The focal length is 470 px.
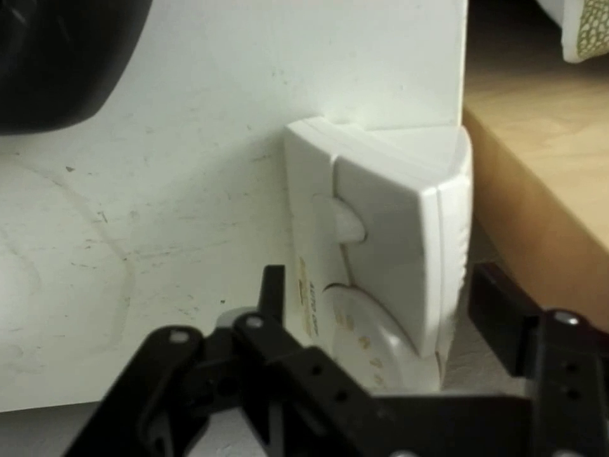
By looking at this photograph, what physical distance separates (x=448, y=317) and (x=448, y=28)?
0.10m

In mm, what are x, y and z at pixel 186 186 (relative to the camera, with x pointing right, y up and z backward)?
(-49, 17, -192)

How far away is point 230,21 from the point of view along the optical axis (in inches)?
6.18

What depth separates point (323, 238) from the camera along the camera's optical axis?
0.17m

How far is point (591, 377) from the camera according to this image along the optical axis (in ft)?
0.30

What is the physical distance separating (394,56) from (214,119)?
70mm

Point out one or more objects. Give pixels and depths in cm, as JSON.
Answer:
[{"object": "wooden headboard", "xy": [577, 164], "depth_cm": 17.6}]

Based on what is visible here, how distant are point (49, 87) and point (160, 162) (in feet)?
0.20

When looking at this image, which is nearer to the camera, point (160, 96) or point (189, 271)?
point (160, 96)

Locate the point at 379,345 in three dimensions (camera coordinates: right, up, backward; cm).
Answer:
(2.4, -3.8, -15.1)

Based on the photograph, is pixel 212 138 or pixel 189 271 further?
pixel 189 271

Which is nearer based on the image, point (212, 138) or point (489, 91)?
point (212, 138)

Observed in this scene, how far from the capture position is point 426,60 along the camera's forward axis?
16.6 centimetres

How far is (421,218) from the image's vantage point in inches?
4.90

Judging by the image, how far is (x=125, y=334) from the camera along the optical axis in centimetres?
24.0

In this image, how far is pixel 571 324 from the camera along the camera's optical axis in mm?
120

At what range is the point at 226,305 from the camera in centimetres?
23.0
